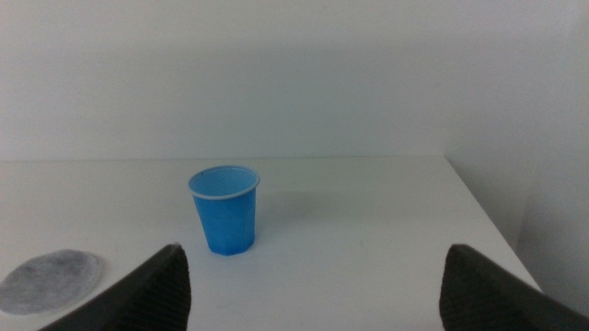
- If the gripper were to line up with the cup, would it shift left or right?
[A] right
[B] left
- B
- What is the remaining forward travel for the fingers to reach the cup?
[A] 145 mm
[B] 312 mm
- B
